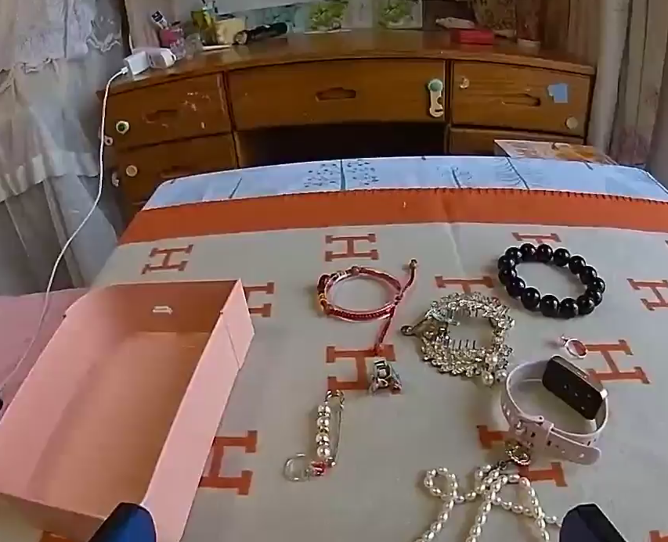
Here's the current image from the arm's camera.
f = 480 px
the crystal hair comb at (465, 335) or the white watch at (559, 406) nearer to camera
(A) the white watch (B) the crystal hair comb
(A) the white watch
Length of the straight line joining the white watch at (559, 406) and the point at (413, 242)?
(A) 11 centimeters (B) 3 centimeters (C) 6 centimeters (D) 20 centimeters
(D) 20 centimeters
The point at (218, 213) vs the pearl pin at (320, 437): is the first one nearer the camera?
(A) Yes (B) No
(B) No
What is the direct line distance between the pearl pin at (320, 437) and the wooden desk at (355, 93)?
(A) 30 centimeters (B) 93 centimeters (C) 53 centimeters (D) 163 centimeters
(B) 93 centimeters
